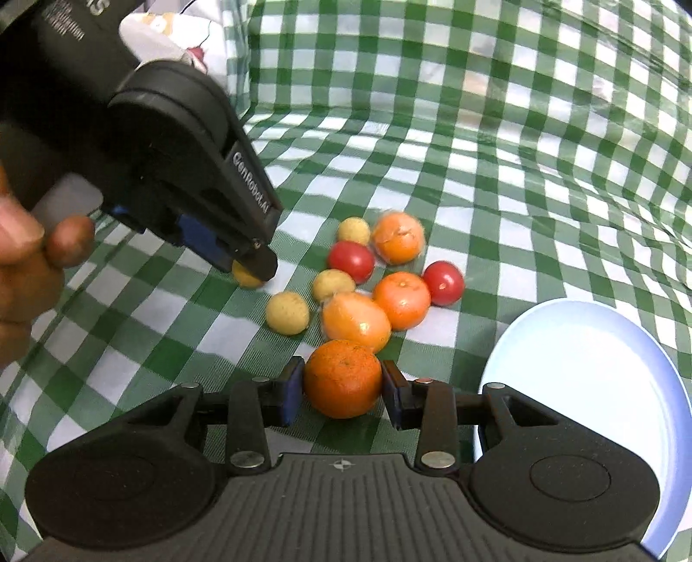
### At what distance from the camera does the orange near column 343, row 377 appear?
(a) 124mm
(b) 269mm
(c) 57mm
a

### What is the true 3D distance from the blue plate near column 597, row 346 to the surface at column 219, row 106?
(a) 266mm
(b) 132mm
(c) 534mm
a

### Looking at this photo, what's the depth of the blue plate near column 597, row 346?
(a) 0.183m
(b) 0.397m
a

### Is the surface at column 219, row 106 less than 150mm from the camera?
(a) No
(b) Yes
b

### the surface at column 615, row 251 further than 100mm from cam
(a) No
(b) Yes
b

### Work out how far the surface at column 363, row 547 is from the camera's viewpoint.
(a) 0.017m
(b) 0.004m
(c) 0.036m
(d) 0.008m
c

